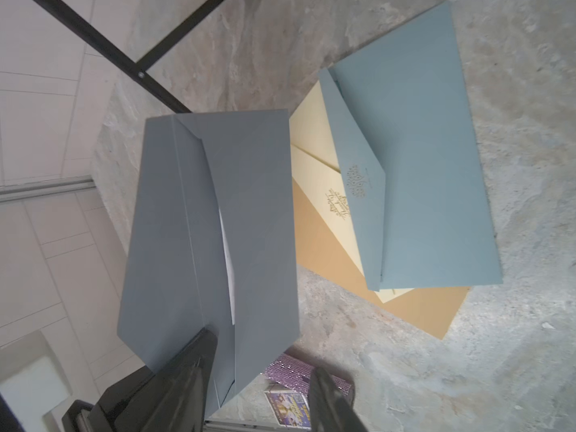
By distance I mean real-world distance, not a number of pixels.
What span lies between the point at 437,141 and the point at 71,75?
0.61 metres

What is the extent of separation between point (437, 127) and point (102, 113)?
2.206 feet

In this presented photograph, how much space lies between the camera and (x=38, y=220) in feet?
2.07

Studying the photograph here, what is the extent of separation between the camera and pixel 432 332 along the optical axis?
0.30m

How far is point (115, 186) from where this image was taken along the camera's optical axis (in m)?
0.65

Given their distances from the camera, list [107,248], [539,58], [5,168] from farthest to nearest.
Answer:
[107,248] > [5,168] > [539,58]

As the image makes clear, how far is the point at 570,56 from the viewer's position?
213 mm

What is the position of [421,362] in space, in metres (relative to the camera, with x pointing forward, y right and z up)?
(0.318, 0.144, -0.151)

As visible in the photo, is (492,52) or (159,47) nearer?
(492,52)

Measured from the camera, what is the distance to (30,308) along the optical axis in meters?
0.56

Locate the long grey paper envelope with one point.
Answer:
(212, 218)

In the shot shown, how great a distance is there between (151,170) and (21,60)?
485 millimetres

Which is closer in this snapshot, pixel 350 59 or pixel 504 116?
pixel 504 116

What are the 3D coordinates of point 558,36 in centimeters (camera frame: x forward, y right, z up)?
(21.4, 18.0, 11.3)

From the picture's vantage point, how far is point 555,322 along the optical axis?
25.0 cm

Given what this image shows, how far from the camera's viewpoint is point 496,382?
0.28m

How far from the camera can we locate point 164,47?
0.27 m

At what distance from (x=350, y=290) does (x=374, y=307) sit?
1.23 inches
